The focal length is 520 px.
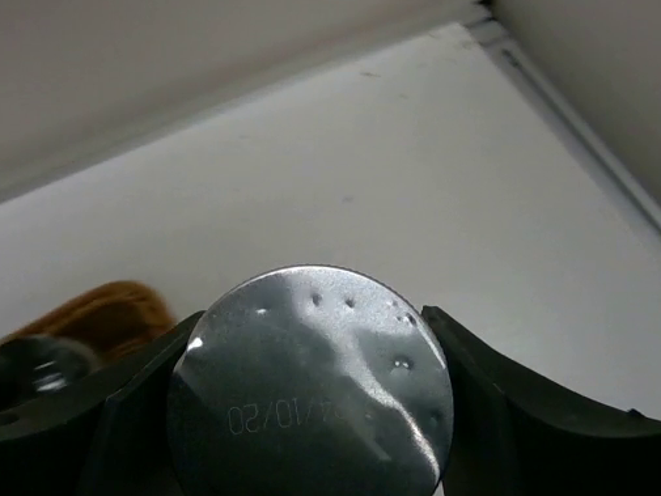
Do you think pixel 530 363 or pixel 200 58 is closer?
pixel 530 363

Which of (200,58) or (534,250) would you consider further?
(200,58)

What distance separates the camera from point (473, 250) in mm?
397

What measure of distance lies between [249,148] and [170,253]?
0.384 feet

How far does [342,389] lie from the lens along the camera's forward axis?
0.10 meters

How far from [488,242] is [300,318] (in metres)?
0.32

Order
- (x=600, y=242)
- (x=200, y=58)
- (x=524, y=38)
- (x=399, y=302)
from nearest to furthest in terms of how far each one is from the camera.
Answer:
(x=399, y=302)
(x=600, y=242)
(x=200, y=58)
(x=524, y=38)

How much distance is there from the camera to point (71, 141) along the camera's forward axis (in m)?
0.48

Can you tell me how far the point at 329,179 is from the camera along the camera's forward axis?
437mm

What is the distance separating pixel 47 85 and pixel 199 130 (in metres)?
0.13

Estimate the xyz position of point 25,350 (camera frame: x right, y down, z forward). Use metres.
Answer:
(-0.158, 0.053, 0.266)

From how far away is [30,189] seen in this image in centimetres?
46.3

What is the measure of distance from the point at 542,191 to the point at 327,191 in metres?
0.17

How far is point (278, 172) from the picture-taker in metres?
0.45

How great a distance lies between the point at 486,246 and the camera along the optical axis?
0.40 meters

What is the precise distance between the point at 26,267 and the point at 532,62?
49.3cm

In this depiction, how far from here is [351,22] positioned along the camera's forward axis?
49.7 cm

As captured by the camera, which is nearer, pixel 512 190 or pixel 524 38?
pixel 512 190

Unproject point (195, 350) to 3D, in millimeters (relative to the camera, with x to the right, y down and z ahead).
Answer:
(-27, 20, 102)

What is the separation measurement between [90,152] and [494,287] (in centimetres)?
37.7

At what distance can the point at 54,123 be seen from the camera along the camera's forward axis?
456 millimetres

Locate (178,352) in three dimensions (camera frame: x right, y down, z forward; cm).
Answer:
(-3.3, 2.3, 11.1)

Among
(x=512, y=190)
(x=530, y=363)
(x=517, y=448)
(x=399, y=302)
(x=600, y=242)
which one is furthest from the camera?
(x=512, y=190)
